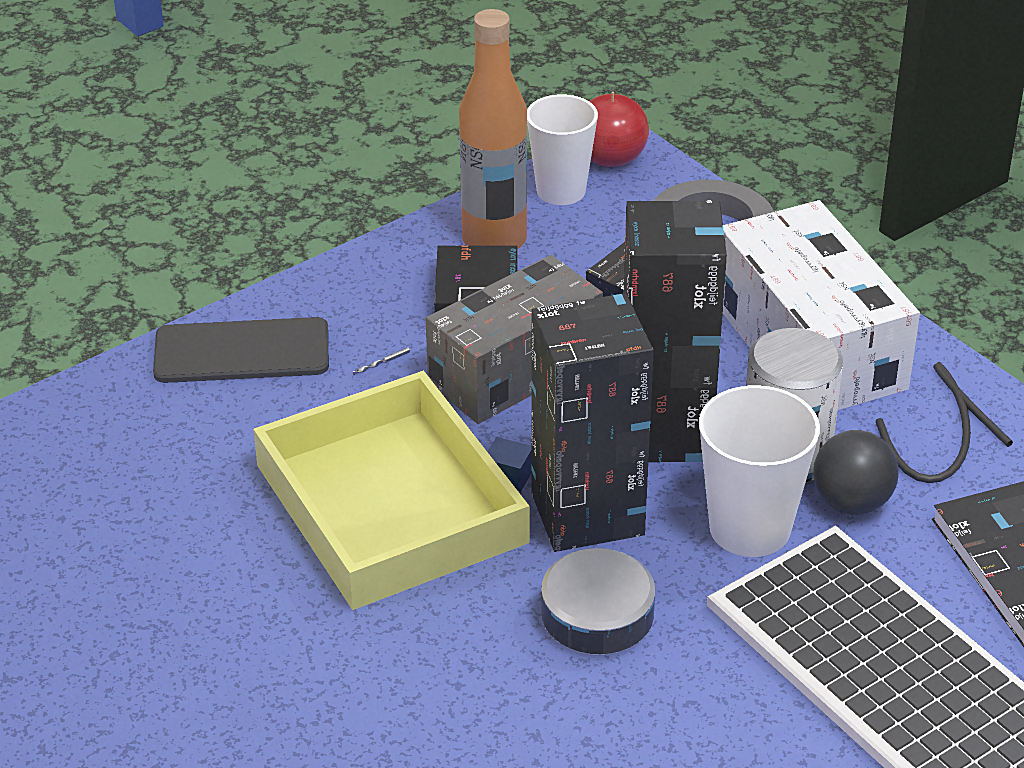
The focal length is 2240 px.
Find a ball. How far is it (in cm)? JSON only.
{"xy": [856, 472], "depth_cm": 173.2}
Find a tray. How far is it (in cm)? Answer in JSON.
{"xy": [391, 488], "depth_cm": 179.8}
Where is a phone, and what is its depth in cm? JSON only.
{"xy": [241, 349], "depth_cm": 192.3}
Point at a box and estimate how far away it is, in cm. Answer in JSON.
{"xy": [590, 421], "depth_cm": 166.5}
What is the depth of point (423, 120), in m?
3.662
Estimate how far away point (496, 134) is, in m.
1.950
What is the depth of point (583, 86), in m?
3.737
